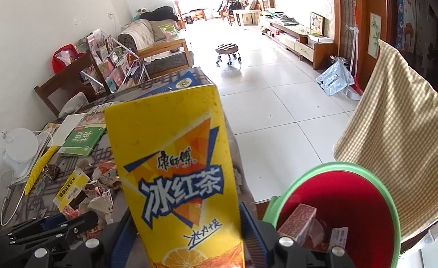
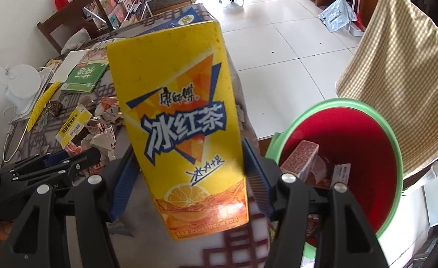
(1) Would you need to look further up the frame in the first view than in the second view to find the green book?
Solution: no
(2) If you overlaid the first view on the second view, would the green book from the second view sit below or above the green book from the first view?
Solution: above
